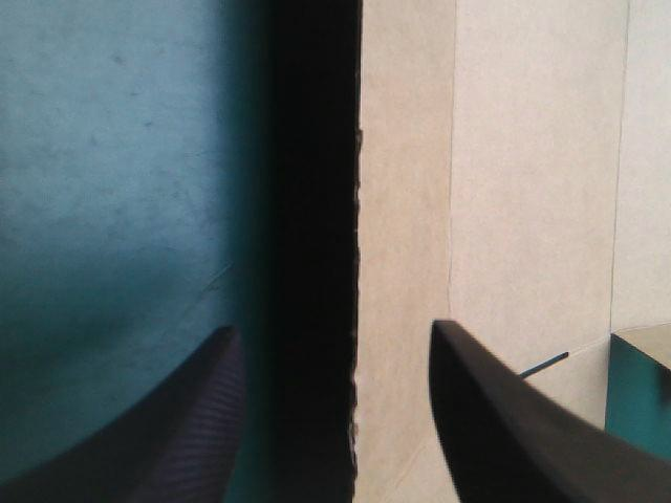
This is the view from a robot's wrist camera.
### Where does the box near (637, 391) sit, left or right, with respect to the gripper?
right

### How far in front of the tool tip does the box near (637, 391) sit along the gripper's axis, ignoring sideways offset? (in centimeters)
19.3

